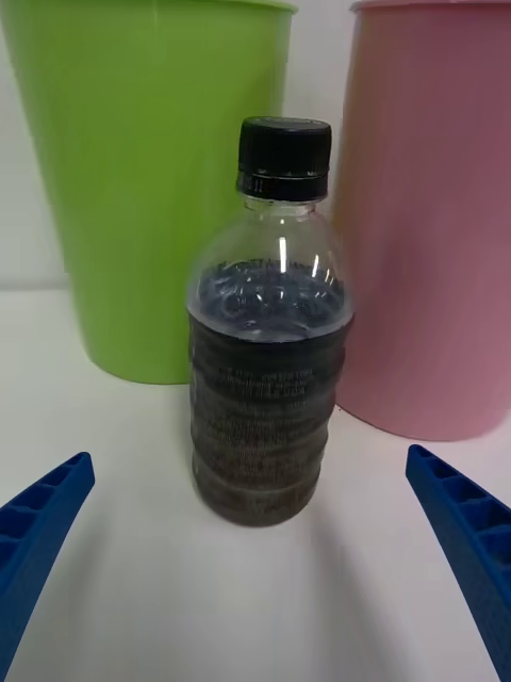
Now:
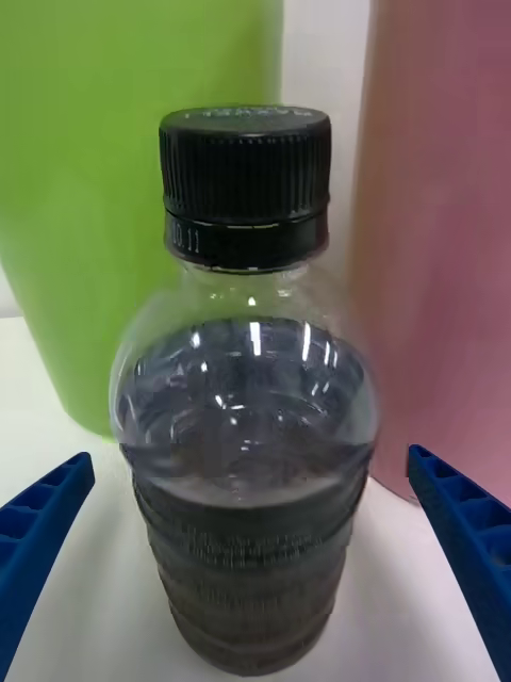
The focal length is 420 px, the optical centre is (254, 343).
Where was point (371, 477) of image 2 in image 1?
[341, 408]
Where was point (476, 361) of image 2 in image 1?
[416, 299]
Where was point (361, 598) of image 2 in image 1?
[335, 481]
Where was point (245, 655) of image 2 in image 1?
[257, 500]
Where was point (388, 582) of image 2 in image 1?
[355, 472]
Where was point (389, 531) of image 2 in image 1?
[355, 441]
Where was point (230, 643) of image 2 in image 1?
[248, 485]
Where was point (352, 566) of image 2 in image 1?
[329, 463]
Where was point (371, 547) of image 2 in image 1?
[342, 451]
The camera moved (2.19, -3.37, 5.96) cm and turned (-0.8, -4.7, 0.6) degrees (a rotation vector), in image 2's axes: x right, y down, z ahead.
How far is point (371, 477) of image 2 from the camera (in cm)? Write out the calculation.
Match in image 1: (341, 408)
Lens distortion: small
Without the rotation = (341, 408) rotated by (0.8, 4.7, -0.6) degrees = (378, 402)
Disparity in y = 402 - 477 = -75 px
Pixels from centre = 402 - 343 = 59 px
Depth = (focal length * move down - pixels from centre * move ahead) / disparity = (420 * (-3.37) - 59 * 5.96) / (-75) = (-1415.4 - 351.64) / (-75) = -1767.04 / (-75) = 23.6 cm
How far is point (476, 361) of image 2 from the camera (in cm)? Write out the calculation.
Match in image 1: (416, 299)
Lens distortion: small
Without the rotation = (416, 299) rotated by (0.8, 4.7, -0.6) degrees = (457, 289)
Disparity in y = 289 - 361 = -72 px
Pixels from centre = 289 - 343 = -54 px
Depth = (focal length * move down - pixels from centre * move ahead) / disparity = (420 * (-3.37) - (-54) * 5.96) / (-72) = (-1415.4 - (-321.84)) / (-72) = -1093.56 / (-72) = 15.2 cm
